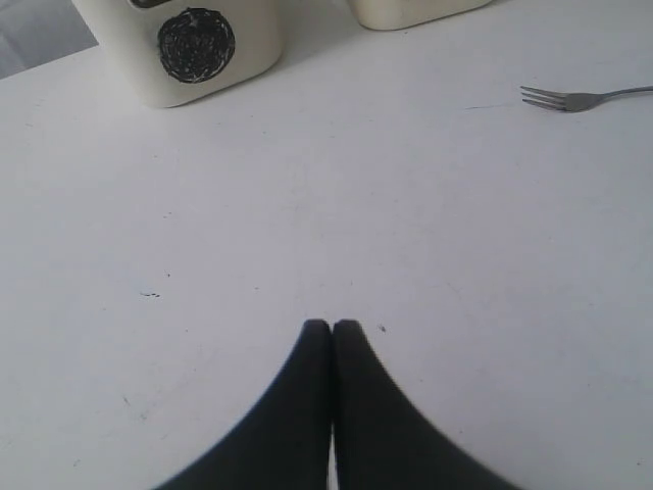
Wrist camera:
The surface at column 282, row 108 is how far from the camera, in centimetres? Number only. 44.3
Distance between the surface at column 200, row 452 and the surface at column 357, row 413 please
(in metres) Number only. 0.192
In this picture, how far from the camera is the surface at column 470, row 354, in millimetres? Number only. 246
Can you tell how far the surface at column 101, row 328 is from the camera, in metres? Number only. 0.308
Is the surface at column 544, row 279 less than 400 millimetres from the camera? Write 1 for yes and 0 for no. 1
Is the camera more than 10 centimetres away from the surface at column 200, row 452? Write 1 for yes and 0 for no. 1
